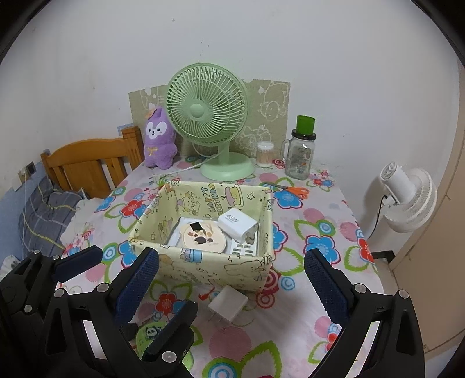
Q: If you measured both the white charger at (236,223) and the yellow cartoon-print fabric box at (180,198), which would turn out narrower?
A: the white charger
Q: Work out the camera-relative left/right, up/down and forward/back move that takes the white charger at (236,223) to the spot where the yellow cartoon-print fabric box at (180,198) is.
A: left: 11.0 centimetres, up: 4.1 centimetres, forward: 5.1 centimetres
